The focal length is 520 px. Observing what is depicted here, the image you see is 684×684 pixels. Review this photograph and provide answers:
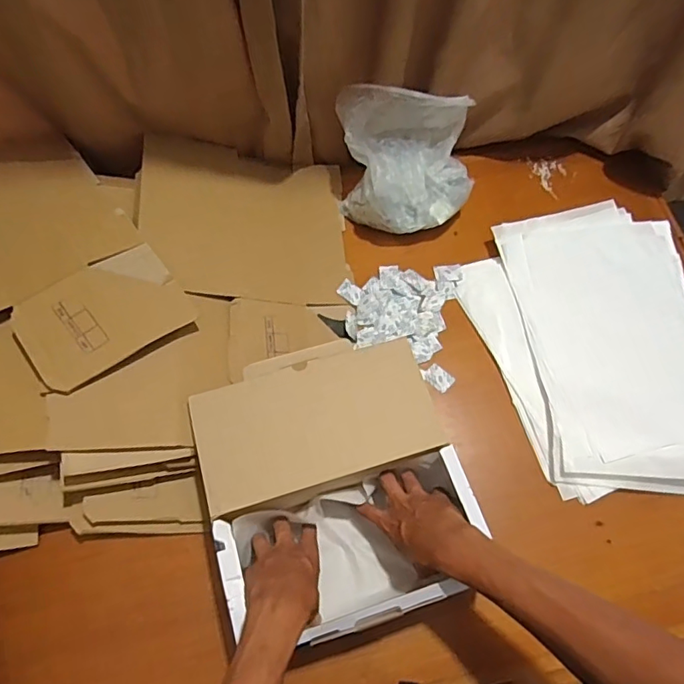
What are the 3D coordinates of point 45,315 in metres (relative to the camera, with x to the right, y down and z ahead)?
(-0.357, -0.032, 0.627)

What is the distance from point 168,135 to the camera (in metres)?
0.784

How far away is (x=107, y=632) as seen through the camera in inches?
23.73

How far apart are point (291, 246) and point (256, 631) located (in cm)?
53.9

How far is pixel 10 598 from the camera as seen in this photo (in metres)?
0.602

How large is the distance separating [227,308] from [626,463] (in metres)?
0.561

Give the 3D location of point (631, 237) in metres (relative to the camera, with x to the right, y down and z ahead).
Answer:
(0.462, -0.167, 0.830)

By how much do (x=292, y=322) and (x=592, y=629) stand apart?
1.635ft

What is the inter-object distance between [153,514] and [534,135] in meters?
0.834

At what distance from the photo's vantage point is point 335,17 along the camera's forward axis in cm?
64.8

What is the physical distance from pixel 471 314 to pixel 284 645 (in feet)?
1.676

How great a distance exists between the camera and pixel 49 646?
58.8 cm

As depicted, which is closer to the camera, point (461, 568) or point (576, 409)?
point (461, 568)

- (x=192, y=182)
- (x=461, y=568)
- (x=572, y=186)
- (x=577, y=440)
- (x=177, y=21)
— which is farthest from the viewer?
(x=572, y=186)

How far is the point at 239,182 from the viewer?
0.840 m

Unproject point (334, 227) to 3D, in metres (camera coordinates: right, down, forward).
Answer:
(-0.011, -0.185, 0.840)

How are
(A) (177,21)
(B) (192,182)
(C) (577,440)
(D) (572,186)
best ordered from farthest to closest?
(D) (572,186) → (B) (192,182) → (C) (577,440) → (A) (177,21)

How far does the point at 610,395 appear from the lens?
72.2cm

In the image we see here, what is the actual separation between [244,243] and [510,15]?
472 millimetres

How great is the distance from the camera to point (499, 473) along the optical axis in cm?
69.9

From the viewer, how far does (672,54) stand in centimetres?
70.5

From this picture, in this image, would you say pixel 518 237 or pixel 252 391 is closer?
pixel 252 391

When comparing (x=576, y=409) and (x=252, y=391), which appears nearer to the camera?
(x=252, y=391)
